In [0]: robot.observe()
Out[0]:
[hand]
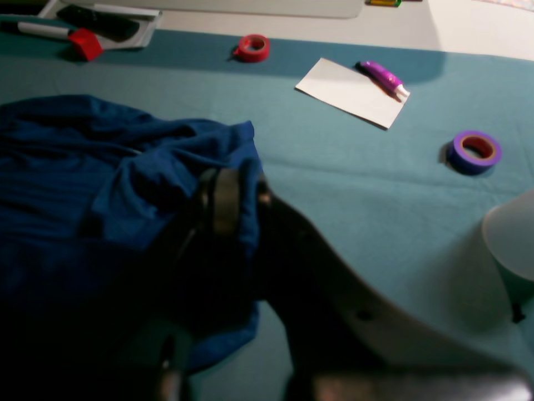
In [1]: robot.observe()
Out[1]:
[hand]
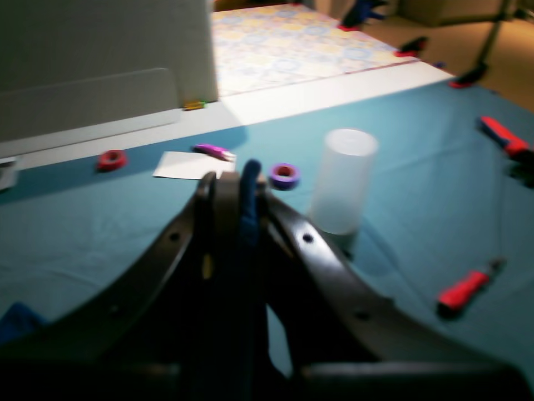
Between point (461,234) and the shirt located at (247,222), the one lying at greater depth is point (461,234).
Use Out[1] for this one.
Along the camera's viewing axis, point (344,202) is 418 mm out.
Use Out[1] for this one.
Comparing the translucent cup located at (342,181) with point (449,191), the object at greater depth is point (449,191).
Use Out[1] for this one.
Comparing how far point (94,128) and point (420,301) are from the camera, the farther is point (94,128).
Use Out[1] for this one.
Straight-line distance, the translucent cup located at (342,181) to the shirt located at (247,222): 323 mm.
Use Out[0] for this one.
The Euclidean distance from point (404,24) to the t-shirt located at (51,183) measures 555 mm.
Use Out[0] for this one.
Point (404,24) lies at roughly 499 mm from the camera.
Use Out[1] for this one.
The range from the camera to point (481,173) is 562 mm.
